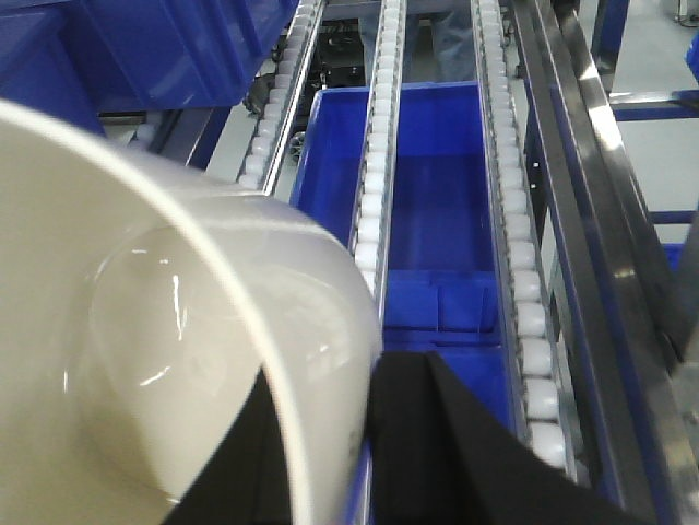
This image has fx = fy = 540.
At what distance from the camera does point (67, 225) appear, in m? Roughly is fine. 0.14 m
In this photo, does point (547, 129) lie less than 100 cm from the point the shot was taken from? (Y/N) Y
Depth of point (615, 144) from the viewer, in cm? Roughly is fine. 57 cm
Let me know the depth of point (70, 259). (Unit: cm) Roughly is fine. 15 cm
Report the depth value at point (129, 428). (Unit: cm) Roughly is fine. 16 cm
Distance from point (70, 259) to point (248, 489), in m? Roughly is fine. 0.11 m
